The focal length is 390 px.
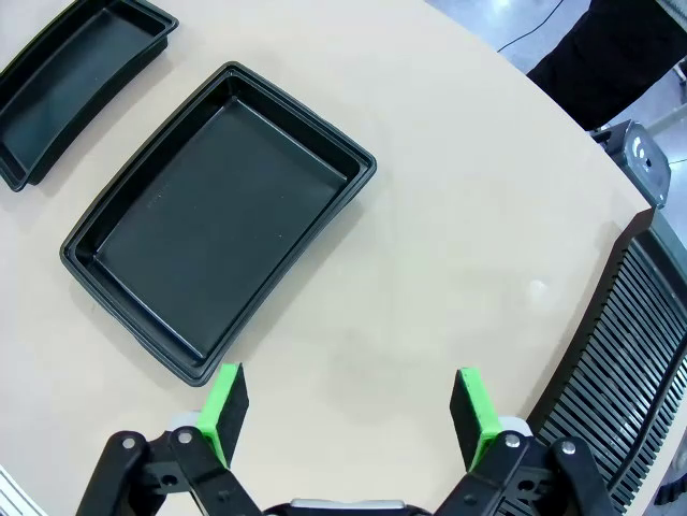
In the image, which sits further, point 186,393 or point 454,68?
point 454,68

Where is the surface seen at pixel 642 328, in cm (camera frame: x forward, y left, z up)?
(28.5, -28.6, -5.7)

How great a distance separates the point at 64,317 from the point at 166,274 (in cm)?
9.2

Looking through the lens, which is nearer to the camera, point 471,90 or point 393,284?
point 393,284

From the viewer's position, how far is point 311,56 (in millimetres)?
294

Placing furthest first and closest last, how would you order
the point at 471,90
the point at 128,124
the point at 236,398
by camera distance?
the point at 471,90
the point at 128,124
the point at 236,398

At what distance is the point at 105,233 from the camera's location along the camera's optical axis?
9.48 inches

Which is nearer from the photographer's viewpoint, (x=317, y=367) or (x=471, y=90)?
(x=317, y=367)

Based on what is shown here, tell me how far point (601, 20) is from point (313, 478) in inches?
42.56

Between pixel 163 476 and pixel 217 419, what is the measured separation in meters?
0.024

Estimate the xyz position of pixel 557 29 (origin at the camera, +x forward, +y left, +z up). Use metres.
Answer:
(1.468, -1.093, 1.220)

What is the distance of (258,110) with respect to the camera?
10.76 inches

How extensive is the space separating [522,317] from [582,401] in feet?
0.302

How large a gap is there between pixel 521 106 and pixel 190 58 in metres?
0.307

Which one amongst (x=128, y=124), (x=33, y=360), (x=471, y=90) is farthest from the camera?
(x=471, y=90)

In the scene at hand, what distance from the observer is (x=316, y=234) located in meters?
0.238

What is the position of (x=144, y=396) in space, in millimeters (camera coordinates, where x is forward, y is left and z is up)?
(234, 140, -90)

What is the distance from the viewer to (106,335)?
0.773 feet

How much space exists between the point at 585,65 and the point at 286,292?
3.276ft

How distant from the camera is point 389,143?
29.1 centimetres

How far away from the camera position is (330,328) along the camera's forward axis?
26.3cm

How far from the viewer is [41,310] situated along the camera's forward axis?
0.228 metres

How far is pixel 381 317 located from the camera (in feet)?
0.885
